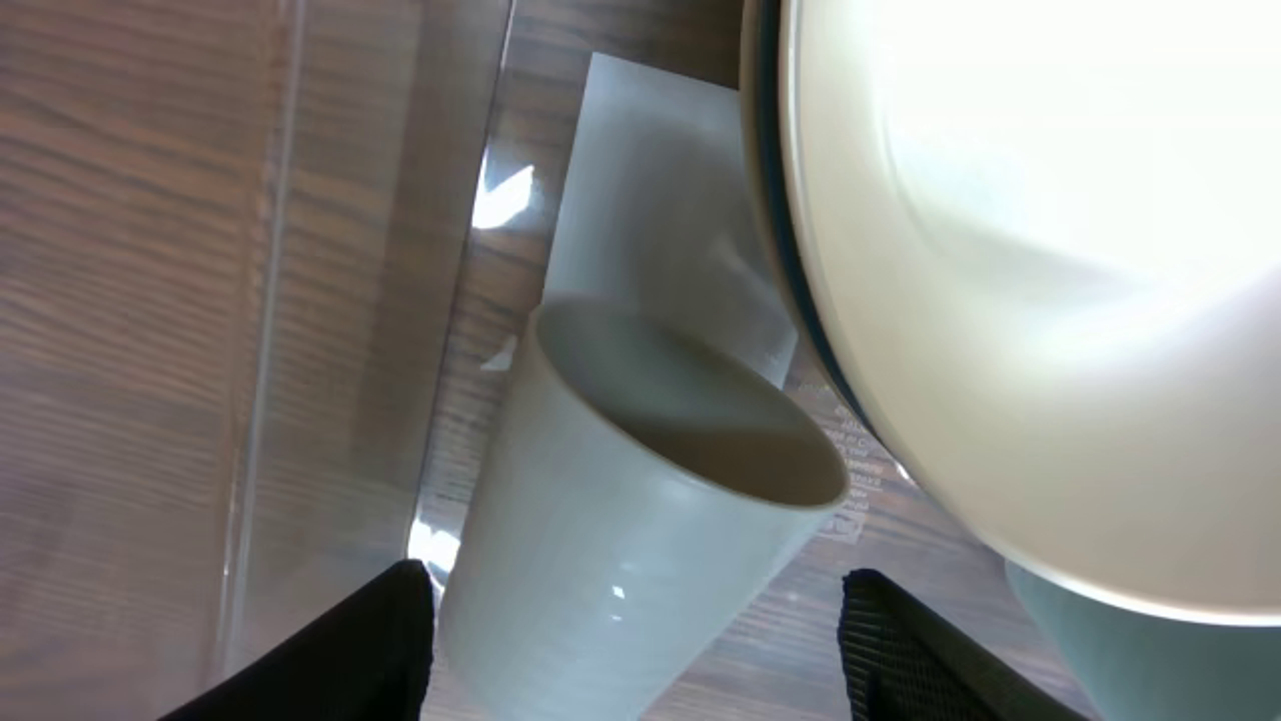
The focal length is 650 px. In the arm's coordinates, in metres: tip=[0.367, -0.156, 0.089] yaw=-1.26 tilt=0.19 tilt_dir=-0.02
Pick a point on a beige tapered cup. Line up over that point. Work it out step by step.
Beige tapered cup: at (661, 487)
Going straight down, the gripper lands at: (629, 517)
Gap right in the picture ≈ 0.005 m
Gap up in the picture ≈ 0.007 m
Picture right, in the arm's axes = (cos(yaw), sin(yaw)) = (cos(-1.26), sin(-1.26)) = (0.306, -0.952)
Picture up, in the arm's axes = (-sin(yaw), cos(yaw)) = (0.952, 0.306)
Move = gap right × picture right + gap up × picture up = 0.005 × (0.306, -0.952) + 0.007 × (0.952, 0.306) = (0.008, -0.003) m
New position = tip + move = (0.367, -0.156) + (0.008, -0.003) = (0.375, -0.159) m
Distance to move = √(0.008² + (-0.003)²) = 0.009 m
Lined up before the move (within 0.02 m)? 0.009 < 0.02, so yes
